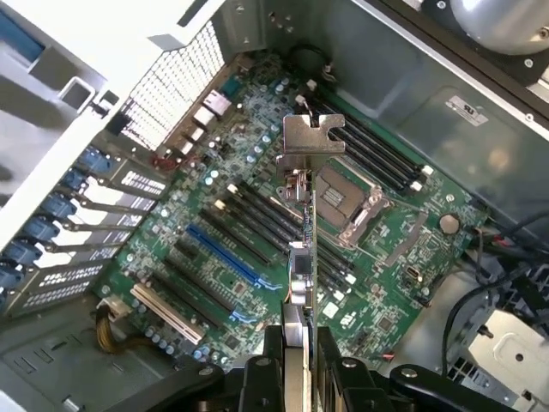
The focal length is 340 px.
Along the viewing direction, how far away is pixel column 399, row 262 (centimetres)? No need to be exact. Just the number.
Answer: 35
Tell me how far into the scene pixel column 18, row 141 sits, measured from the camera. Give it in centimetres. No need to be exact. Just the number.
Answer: 38
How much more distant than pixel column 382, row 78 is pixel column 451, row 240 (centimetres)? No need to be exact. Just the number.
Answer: 6
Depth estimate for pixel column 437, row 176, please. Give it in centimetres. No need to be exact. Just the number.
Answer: 35
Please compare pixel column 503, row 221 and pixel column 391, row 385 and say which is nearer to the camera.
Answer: pixel column 391, row 385
